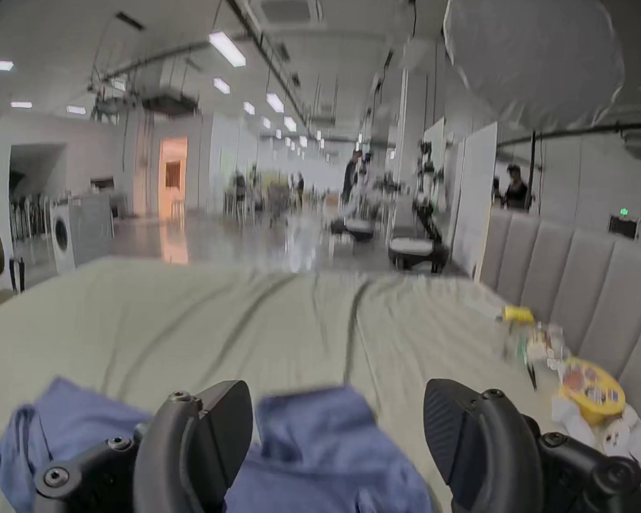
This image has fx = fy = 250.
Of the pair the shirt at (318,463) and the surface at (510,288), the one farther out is the surface at (510,288).
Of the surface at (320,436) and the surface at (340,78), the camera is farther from the surface at (340,78).
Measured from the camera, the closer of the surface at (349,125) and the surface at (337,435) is the surface at (337,435).
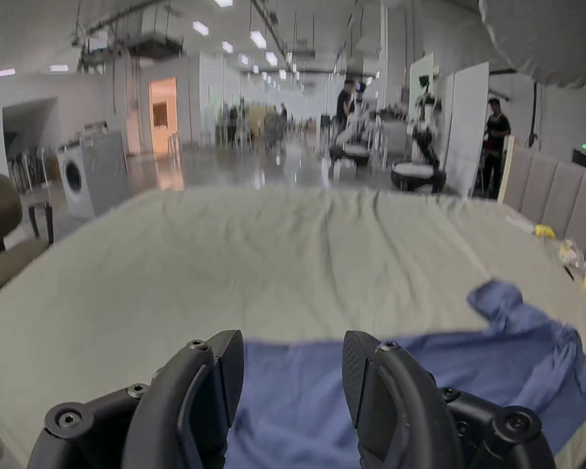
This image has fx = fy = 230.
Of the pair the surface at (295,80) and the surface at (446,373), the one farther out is the surface at (295,80).
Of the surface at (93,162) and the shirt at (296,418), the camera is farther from the surface at (93,162).
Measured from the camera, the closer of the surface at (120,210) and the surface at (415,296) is the surface at (415,296).
